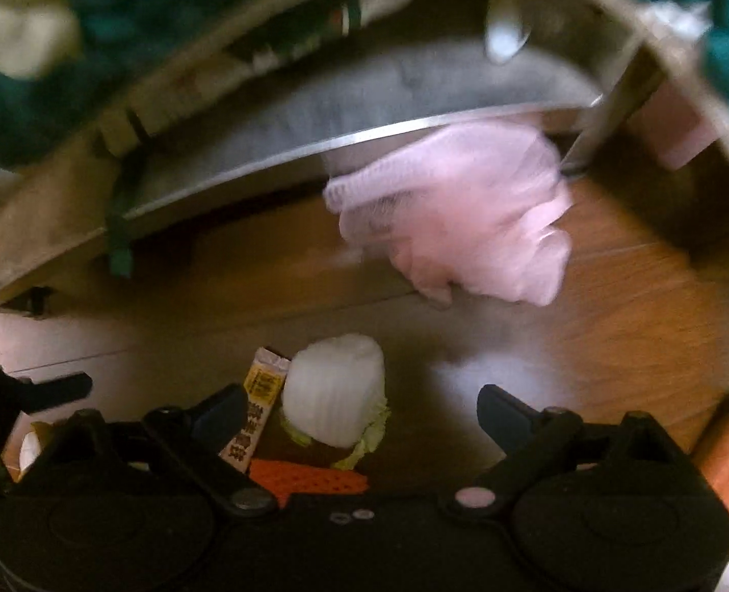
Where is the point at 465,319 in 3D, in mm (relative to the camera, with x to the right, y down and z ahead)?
(70, 16, 259)

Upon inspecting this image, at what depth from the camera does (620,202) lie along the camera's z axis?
0.242m

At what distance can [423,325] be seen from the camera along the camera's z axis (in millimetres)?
264

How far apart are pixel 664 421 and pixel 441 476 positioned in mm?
189

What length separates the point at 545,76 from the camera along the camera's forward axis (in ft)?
0.501

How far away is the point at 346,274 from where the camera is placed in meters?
0.276

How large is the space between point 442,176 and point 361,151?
0.145 ft

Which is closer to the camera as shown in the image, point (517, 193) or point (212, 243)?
point (517, 193)

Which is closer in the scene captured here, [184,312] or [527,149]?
[527,149]

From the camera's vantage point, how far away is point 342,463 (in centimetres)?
25.8

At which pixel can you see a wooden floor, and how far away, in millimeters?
[602,311], 241 millimeters

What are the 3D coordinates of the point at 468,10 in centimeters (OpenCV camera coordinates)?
(5.5, -15.2, 15.5)

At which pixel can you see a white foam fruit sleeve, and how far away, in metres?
[335,395], 0.253 metres

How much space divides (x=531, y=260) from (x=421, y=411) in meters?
0.132

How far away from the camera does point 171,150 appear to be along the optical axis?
7.16 inches

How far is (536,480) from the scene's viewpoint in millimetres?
63

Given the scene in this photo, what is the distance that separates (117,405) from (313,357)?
224 mm

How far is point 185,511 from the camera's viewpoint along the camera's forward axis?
49mm

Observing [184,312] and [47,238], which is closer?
[47,238]
